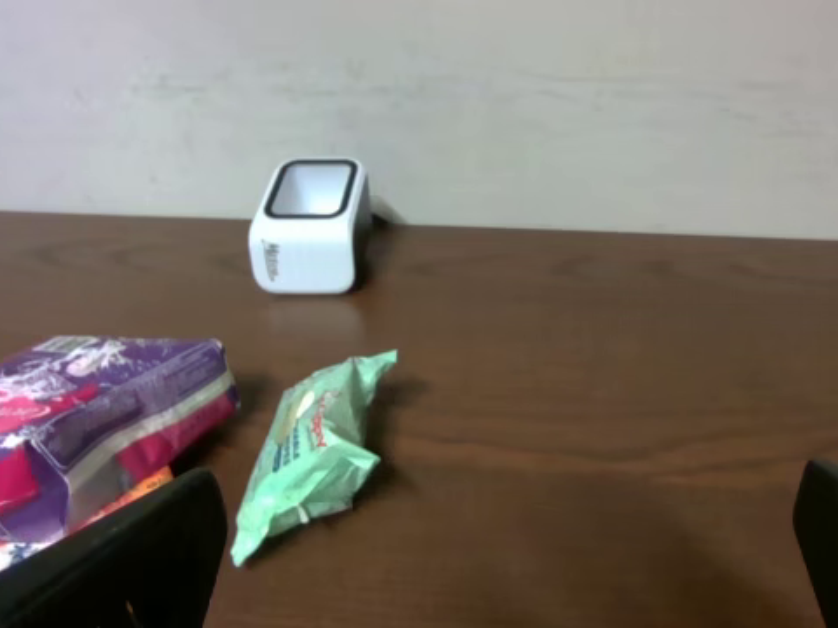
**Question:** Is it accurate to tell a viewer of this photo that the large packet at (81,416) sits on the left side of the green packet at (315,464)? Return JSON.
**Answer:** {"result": "yes"}

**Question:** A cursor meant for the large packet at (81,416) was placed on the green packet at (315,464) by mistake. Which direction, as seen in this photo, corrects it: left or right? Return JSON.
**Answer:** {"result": "left"}

